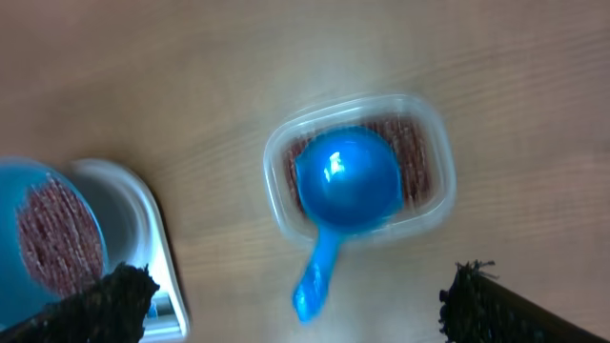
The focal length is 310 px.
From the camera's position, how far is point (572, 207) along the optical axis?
1.027 feet

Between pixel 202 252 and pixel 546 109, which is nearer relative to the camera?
pixel 546 109

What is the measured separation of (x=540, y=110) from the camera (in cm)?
30.9

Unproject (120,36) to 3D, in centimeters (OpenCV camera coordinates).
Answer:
(-21.2, -15.6, 35.8)

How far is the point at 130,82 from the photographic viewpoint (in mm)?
361

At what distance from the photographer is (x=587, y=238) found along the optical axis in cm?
31.4

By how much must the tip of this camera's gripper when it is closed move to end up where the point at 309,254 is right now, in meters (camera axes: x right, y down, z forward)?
(0.008, 0.061, 0.257)

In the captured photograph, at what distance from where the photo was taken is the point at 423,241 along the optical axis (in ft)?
1.100

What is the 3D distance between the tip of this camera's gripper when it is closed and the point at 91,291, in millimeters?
55

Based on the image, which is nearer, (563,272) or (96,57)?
(563,272)

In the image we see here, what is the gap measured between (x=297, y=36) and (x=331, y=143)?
13.8 centimetres

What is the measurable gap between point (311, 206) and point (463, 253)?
18.6 centimetres

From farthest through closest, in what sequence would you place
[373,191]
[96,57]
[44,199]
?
[96,57] → [44,199] → [373,191]

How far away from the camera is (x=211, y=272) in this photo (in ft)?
1.211

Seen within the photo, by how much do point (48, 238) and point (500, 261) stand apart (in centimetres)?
48.7

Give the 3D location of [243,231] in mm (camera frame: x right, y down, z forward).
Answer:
(-68, 71, 359)

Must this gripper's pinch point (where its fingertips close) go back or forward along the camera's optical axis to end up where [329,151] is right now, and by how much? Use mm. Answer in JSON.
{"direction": "forward", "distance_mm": 184}

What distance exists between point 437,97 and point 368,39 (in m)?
0.095

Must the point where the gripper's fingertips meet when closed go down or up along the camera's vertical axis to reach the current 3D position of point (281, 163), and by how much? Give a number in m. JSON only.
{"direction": "up", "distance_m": 0.042}

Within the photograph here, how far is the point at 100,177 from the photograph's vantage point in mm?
322

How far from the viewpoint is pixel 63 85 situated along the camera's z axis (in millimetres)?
372

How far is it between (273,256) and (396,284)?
0.141 metres

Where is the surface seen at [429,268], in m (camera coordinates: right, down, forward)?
(0.139, 0.107, 0.337)

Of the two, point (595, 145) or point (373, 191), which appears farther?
point (595, 145)

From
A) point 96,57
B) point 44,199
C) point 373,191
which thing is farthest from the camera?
point 96,57

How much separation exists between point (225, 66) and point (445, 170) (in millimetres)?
254

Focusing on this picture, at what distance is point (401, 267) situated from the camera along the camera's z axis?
1.117ft
